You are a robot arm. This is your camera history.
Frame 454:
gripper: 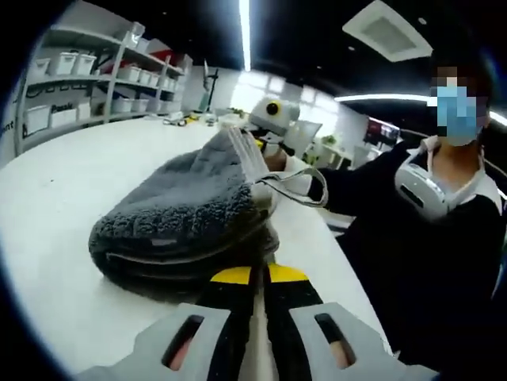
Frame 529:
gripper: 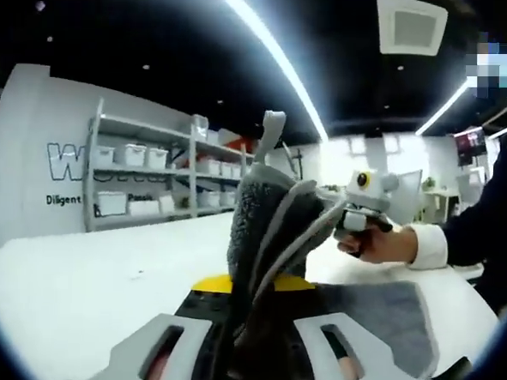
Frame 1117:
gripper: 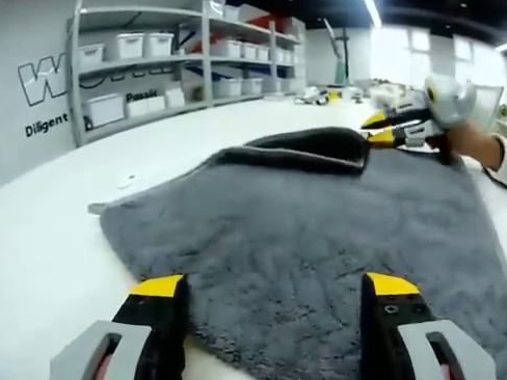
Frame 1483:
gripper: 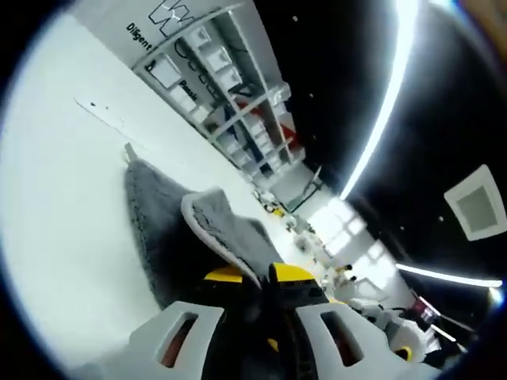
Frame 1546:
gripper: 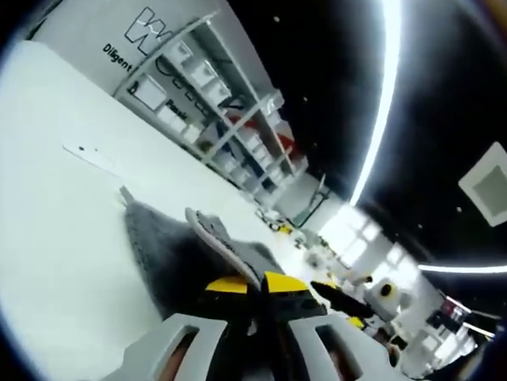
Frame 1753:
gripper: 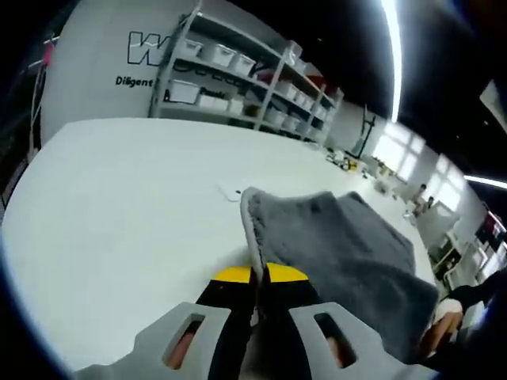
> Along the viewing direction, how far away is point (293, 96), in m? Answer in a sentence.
Point (293, 96) has a depth from the camera of 2.61 meters.
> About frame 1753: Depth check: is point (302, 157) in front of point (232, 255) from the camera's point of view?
No
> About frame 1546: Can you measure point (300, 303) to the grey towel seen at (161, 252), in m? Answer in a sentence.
Measured point to point, point (300, 303) and the grey towel seen at (161, 252) are 0.16 meters apart.
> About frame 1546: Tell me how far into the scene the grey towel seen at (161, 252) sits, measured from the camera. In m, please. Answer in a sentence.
From the lens, the grey towel seen at (161, 252) is about 0.17 meters away.
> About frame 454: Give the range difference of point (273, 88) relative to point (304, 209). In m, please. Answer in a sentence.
The front-to-back separation from point (304, 209) back to point (273, 88) is 4.61 meters.
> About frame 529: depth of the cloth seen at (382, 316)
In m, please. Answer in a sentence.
From where the picture was taken, the cloth seen at (382, 316) is about 0.13 meters away.
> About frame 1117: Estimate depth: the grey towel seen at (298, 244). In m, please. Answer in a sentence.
Along the camera's viewing axis, the grey towel seen at (298, 244) is 0.15 meters out.
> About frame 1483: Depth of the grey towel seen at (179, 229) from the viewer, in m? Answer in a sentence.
The camera is separated from the grey towel seen at (179, 229) by 0.16 meters.
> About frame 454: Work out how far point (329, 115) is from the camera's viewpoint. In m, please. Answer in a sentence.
The distance from the camera to point (329, 115) is 5.20 meters.
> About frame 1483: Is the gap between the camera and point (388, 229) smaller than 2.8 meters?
No
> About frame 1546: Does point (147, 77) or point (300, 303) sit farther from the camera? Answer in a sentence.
Of point (147, 77) and point (300, 303), the more distant from the viewpoint is point (147, 77).
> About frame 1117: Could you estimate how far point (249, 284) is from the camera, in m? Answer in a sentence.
The depth of point (249, 284) is 0.12 meters.
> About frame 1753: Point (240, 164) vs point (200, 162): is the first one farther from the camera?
Yes
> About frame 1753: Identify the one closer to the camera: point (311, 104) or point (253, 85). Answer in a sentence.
Comparing point (311, 104) and point (253, 85), the smaller distance from the camera belongs to point (253, 85).
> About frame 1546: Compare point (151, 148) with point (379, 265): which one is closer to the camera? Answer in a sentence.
Measured from the camera, the closer of point (151, 148) and point (379, 265) is point (151, 148).
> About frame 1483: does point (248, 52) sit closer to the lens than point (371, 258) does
Yes
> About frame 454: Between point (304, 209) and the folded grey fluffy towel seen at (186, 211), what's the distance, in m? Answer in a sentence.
The vector from point (304, 209) to the folded grey fluffy towel seen at (186, 211) has a length of 0.28 meters.
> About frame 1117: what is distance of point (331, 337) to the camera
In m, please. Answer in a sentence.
Looking through the camera, point (331, 337) is about 0.08 meters away.
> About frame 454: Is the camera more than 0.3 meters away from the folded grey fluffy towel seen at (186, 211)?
No
